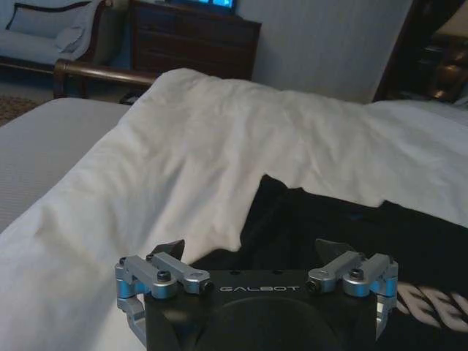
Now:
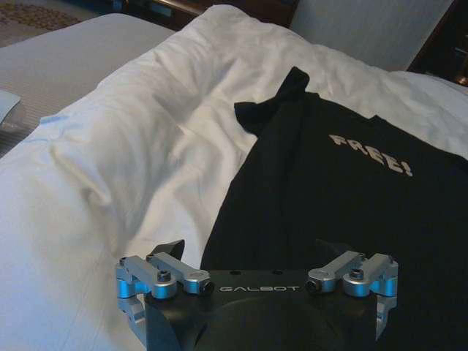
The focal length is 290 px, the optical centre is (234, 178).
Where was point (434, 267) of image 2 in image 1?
out of view
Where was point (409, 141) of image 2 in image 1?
[441, 235]
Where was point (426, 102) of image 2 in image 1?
[424, 142]
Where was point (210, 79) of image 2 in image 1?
[145, 214]
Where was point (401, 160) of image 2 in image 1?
[452, 293]
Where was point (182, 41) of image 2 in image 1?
[103, 157]
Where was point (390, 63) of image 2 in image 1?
[360, 85]
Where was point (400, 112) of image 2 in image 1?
[405, 173]
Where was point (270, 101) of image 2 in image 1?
[235, 252]
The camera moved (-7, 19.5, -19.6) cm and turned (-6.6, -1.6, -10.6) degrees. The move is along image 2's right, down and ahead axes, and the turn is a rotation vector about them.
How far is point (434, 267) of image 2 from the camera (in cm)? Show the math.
In image 1: out of view, so can't triangulate
Depth by eye ≈ 36.2 cm
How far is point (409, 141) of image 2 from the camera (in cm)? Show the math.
In image 1: (441, 235)
Lens distortion: small
With the camera's turn undone = (441, 235) rotated by (6.6, 1.6, 10.6) degrees = (437, 239)
Disparity in y = 239 - 141 = 98 px
Pixels from centre = 239 - 178 = 61 px
Depth = (focal length · move down - pixels from centre · move ahead) / disparity = (290 · 19.5 - 61 · (-19.6)) / 98 = (5655 - (-1195.6)) / 98 = 6850.6 / 98 = 69.9 cm
